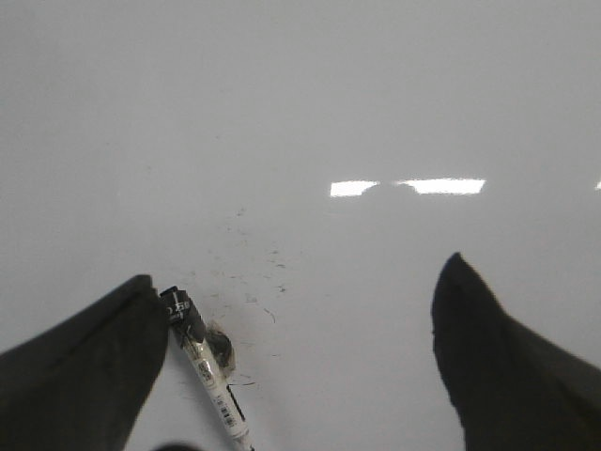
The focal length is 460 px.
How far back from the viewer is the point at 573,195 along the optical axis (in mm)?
351

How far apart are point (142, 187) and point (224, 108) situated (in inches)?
3.37

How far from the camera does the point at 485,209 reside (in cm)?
35.1

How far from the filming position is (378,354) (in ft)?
1.147

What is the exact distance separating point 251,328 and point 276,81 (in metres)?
0.187

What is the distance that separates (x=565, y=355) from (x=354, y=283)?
0.890ft

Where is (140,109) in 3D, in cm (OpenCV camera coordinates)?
(-12.0, -7.1, 34.6)

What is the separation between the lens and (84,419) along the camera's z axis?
0.265 feet

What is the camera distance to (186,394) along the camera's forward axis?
0.347 meters

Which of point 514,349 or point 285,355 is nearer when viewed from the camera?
point 514,349

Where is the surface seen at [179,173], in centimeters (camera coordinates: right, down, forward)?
(-9.1, -2.4, 34.6)

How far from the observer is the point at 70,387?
3.02 inches

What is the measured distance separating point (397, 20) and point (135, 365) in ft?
1.057

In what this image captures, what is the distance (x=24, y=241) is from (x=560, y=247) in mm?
400

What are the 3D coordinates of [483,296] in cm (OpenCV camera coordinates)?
(3.8, 1.9, 9.8)

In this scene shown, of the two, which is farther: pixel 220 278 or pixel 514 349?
pixel 220 278

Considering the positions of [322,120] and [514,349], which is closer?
[514,349]

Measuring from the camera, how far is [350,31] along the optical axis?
0.348m

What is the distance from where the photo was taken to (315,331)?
34.8 cm

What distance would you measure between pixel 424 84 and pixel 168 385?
29.7cm

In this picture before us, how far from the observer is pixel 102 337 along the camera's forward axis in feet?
0.283
